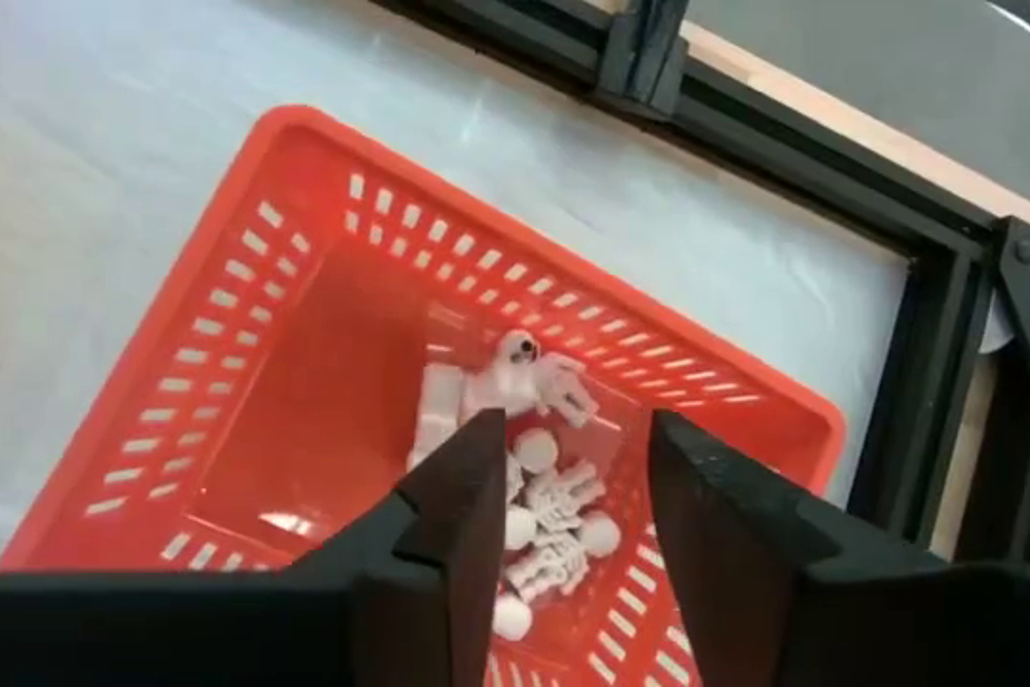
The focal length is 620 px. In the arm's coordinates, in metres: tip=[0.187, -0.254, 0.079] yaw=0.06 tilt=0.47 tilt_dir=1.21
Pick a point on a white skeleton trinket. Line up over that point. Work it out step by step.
White skeleton trinket: at (533, 374)
Spot straight below the gripper: (520, 424)
Gap right in the picture ≈ 0.002 m
Gap up in the picture ≈ 0.015 m
Picture right, in the arm's axes = (cos(yaw), sin(yaw)) = (cos(0.06), sin(0.06)) = (0.998, 0.060)
Picture up, in the arm's axes = (-sin(yaw), cos(yaw)) = (-0.060, 0.998)
Move = gap right · picture right + gap up · picture up = 0.002 · (0.998, 0.060) + 0.015 · (-0.060, 0.998) = (0.001, 0.015) m
Goal = tip + move = (0.187, -0.254) + (0.001, 0.015) = (0.188, -0.239) m
Length of the move = √(0.001² + 0.015²) = 0.015 m
Lined up before the move (within 0.02 m)? 0.015 < 0.02, so yes
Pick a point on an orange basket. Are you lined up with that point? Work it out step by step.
Orange basket: at (308, 363)
Spot straight below the gripper: (520, 424)
Gap right in the picture ≈ -0.060 m
Gap up in the picture ≈ 0.018 m
Picture right, in the arm's axes = (cos(yaw), sin(yaw)) = (cos(0.06), sin(0.06)) = (0.998, 0.060)
Picture up, in the arm's axes = (-sin(yaw), cos(yaw)) = (-0.060, 0.998)
Move = gap right · picture right + gap up · picture up = -0.060 · (0.998, 0.060) + 0.018 · (-0.060, 0.998) = (-0.061, 0.014) m
Goal = tip + move = (0.187, -0.254) + (-0.061, 0.014) = (0.126, -0.240) m
Length of the move = √((-0.061)² + 0.014²) = 0.063 m
Lined up (within 0.02 m)? 0.063 ≥ 0.02, so no
